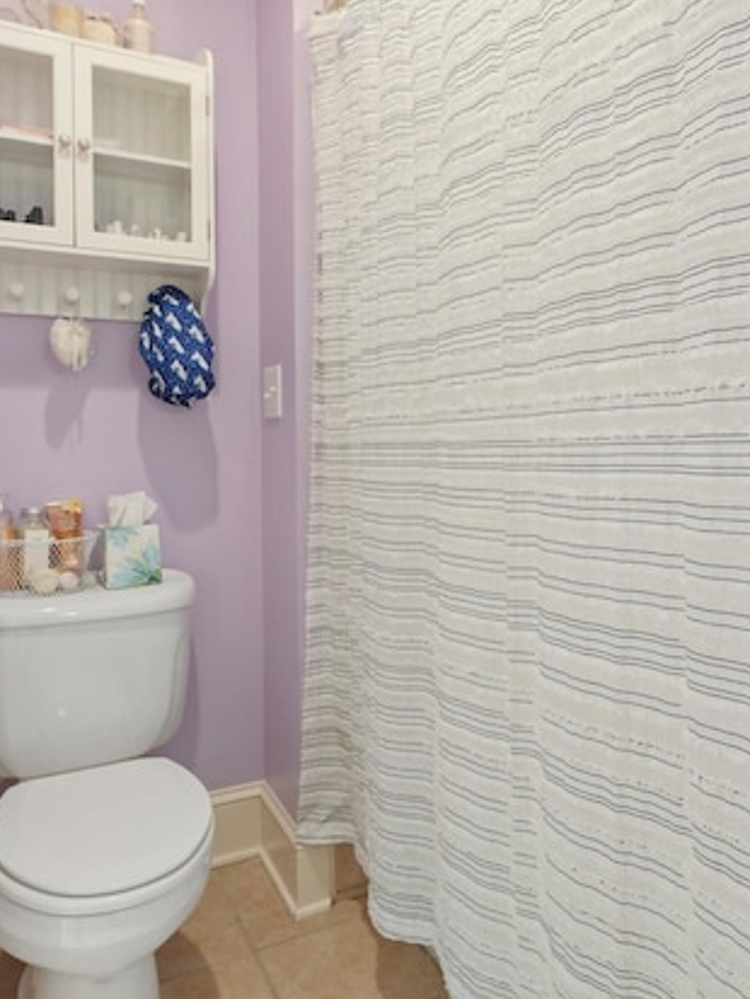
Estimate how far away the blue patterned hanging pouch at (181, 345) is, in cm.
162.5
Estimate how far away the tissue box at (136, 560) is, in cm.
153.0
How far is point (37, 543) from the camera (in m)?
1.467
